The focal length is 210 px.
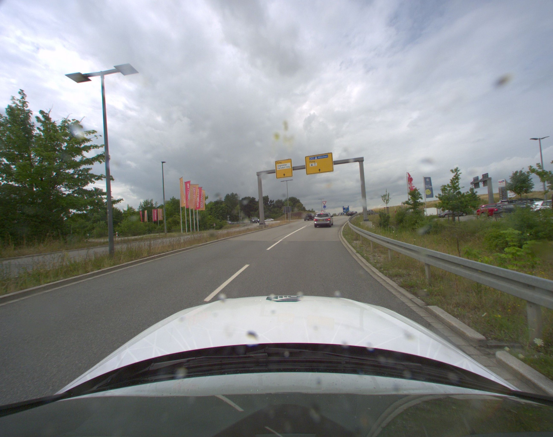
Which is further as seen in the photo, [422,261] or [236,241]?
[236,241]

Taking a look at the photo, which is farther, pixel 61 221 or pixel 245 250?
pixel 61 221

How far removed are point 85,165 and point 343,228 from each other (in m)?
21.5

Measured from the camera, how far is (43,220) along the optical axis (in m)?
13.1

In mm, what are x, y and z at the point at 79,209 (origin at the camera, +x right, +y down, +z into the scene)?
(-16926, -630, 17464)

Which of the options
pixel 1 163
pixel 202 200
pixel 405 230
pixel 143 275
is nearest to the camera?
pixel 143 275

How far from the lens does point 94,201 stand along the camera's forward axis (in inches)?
629

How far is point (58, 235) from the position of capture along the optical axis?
45.5 ft

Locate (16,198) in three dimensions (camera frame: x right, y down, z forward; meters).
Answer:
(-15.26, -1.06, 11.94)

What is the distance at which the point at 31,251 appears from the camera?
10.2 metres

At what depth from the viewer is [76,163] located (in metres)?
14.7

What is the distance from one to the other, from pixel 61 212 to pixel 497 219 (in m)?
31.3

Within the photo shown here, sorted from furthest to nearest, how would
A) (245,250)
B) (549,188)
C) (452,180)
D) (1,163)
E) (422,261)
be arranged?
(452,180), (1,163), (549,188), (245,250), (422,261)

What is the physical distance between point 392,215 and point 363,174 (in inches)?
774

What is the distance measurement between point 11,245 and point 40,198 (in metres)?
3.00

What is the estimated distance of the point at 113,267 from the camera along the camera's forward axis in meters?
6.23

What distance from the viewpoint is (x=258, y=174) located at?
24741 millimetres

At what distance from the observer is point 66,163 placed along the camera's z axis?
15.0m

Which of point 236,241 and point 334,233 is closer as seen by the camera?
point 236,241

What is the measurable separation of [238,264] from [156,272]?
7.66ft

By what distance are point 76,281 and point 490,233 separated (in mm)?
19039

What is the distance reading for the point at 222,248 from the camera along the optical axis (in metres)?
9.99

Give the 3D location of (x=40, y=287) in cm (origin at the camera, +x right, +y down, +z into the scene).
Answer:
(-512, 149, 441)
